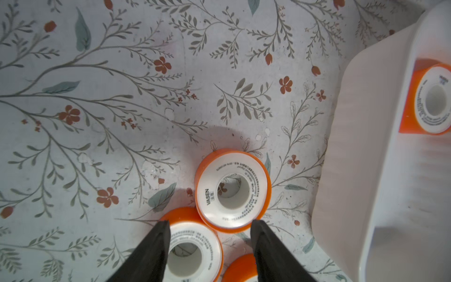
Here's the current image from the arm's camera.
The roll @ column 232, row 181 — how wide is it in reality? 2.8 inches.
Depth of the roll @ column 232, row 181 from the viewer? 6.5 inches.
